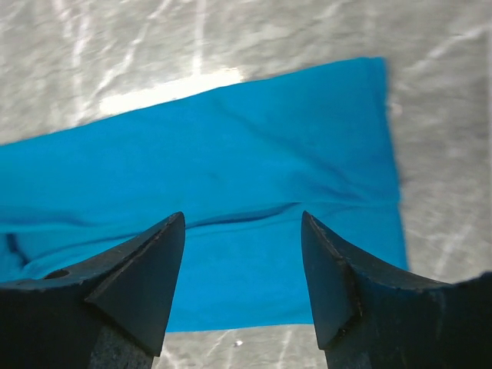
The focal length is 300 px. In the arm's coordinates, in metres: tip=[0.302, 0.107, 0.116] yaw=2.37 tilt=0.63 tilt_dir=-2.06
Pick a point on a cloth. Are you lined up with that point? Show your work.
Cloth: at (241, 157)
Spot straight below the gripper: (272, 170)
Error right in the picture ≈ -0.025 m
Error up in the picture ≈ 0.010 m
Picture right, in the arm's axes = (cos(yaw), sin(yaw)) = (cos(2.37), sin(2.37)) = (-0.717, 0.697)
Picture up, in the arm's axes = (-sin(yaw), cos(yaw)) = (-0.697, -0.717)
Move = error right × picture right + error up × picture up = -0.025 × (-0.717, 0.697) + 0.010 × (-0.697, -0.717) = (0.011, -0.025) m
New position = tip + move = (0.302, 0.107) + (0.011, -0.025) = (0.313, 0.082) m
Length of the move = √(0.011² + (-0.025)²) = 0.027 m
Lined up (within 0.02 m)? 0.027 ≥ 0.02, so no
